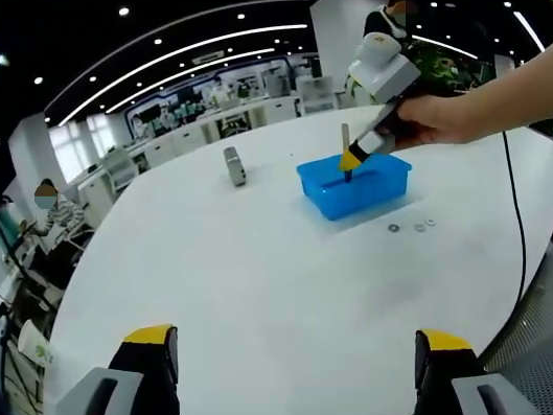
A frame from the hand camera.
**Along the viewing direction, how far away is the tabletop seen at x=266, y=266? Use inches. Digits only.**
10.9

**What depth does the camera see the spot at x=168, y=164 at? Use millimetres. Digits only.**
945

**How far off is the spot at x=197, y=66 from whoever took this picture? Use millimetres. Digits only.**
4380

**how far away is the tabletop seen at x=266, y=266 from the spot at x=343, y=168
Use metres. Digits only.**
0.173

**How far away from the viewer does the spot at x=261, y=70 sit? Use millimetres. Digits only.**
4704

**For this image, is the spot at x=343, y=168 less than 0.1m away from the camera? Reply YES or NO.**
NO

